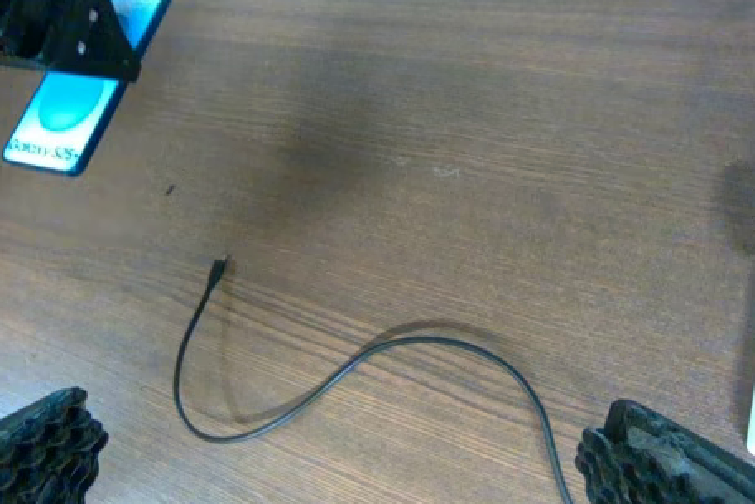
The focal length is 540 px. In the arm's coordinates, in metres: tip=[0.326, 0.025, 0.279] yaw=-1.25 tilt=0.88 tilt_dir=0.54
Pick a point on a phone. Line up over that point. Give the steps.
Phone: at (62, 126)
Going straight down, the gripper lands at: (461, 455)
Error right in the picture: about -0.247 m
Error up in the picture: about 0.203 m
Picture right, in the arm's axes = (cos(yaw), sin(yaw)) = (cos(-1.25), sin(-1.25)) = (0.315, -0.949)
Picture up, in the arm's axes = (-sin(yaw), cos(yaw)) = (0.949, 0.315)
Move = error right * picture right + error up * picture up = -0.247 * (0.315, -0.949) + 0.203 * (0.949, 0.315) = (0.115, 0.298) m
Goal = tip + move = (0.326, 0.025) + (0.115, 0.298) = (0.441, 0.323) m
Distance to move = sqrt(0.115^2 + 0.298^2) = 0.319 m
Already lined up (within 0.02 m)? 0.319 >= 0.02, so no
